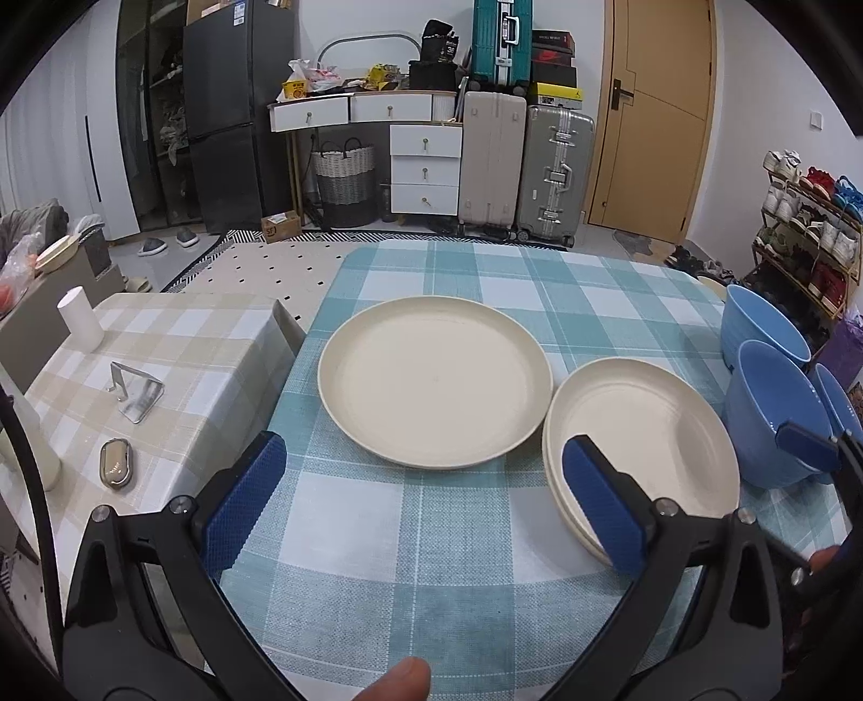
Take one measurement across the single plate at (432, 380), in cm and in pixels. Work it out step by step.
Actual size ≈ 22.7 cm
Edge pixels: (317, 382), (553, 382)
Apparent size = 553 - 317 = 236 px
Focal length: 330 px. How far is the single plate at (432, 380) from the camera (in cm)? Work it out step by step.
Depth = focal length * actual size / apparent size = 330 * 22.7 / 236 = 31.7 cm
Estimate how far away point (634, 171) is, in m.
2.041
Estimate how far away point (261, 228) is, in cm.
206.4
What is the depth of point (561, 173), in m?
1.689
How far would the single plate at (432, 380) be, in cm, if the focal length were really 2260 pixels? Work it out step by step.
Depth = focal length * actual size / apparent size = 2260 * 22.7 / 236 = 217.4 cm
